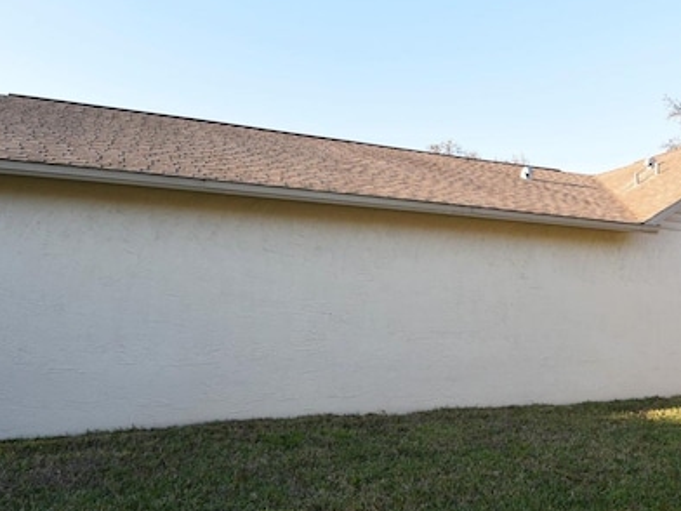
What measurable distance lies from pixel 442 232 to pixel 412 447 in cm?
315

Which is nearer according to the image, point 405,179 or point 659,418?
point 659,418

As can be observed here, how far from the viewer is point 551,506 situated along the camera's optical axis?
12.8 feet

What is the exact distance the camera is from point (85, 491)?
4486 millimetres

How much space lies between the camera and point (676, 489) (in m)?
4.20

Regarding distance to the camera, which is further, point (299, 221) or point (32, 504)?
point (299, 221)

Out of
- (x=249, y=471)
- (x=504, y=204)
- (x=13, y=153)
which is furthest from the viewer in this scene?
(x=504, y=204)

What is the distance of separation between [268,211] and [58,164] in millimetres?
2165

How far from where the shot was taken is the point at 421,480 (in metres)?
4.54

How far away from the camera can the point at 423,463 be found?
16.4 ft

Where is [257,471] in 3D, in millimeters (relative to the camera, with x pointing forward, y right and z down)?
(4870, -683, 1832)

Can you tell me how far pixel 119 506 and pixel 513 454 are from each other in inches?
133

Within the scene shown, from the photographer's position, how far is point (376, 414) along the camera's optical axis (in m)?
7.09

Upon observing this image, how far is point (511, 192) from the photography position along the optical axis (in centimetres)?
886

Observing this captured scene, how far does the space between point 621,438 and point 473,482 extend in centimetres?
232

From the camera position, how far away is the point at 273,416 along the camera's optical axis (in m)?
6.82

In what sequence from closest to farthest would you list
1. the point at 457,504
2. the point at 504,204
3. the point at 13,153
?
the point at 457,504 → the point at 13,153 → the point at 504,204

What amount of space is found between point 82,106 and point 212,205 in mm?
3900

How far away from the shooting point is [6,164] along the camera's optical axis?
238 inches

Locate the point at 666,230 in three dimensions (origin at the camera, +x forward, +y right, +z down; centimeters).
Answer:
(874, 518, -41)

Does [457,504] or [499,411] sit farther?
[499,411]

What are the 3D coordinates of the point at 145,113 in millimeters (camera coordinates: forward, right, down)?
(9706, -3029, -2205)

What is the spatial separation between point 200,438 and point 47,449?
1.36 m
